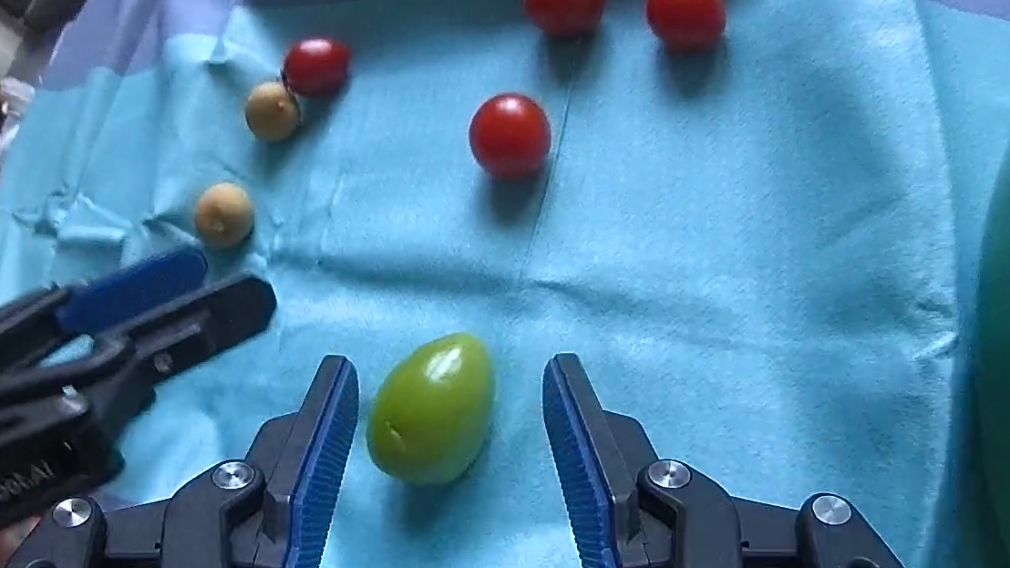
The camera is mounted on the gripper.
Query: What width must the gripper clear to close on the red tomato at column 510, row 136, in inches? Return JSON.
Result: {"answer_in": 1.1}
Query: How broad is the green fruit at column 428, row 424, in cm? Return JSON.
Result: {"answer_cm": 3.0}
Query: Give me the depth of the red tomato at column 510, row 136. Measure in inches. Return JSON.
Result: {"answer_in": 7.0}
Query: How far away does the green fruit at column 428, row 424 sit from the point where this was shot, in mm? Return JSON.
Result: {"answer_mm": 133}
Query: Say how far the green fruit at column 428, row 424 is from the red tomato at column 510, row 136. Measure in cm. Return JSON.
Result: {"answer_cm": 9.2}
